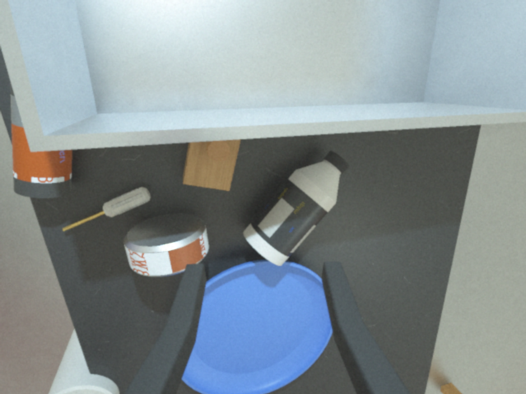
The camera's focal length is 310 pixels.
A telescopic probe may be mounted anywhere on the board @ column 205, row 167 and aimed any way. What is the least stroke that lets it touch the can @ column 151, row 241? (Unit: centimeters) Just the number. 3.5
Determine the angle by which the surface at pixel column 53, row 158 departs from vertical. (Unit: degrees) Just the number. 52
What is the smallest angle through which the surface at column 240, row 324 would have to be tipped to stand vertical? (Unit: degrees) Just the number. 90
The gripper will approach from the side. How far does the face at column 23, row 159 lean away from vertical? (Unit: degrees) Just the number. 68
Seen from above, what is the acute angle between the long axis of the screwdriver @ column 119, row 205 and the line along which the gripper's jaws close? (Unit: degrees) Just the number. 20
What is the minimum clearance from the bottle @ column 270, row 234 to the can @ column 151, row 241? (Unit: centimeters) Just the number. 4.4
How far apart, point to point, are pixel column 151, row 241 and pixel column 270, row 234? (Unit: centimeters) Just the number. 12.8
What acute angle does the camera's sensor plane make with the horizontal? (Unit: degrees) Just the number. 25
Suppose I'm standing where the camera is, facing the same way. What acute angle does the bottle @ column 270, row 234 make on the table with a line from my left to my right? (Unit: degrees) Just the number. 48
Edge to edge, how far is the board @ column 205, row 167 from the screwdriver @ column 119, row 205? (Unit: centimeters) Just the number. 4.0
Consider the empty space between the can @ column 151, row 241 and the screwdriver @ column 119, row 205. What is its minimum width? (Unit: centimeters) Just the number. 1.8
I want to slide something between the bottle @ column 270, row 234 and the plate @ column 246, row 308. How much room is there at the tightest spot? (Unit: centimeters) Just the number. 0.5
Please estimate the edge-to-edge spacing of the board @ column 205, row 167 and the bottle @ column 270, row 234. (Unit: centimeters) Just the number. 4.7
